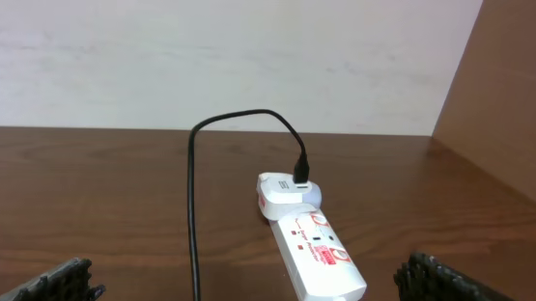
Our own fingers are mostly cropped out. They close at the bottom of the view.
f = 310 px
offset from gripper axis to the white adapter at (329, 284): Right: 8 centimeters, down: 14 centimeters
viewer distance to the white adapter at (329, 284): 28 centimeters
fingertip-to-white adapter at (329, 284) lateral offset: Right: 8 centimeters
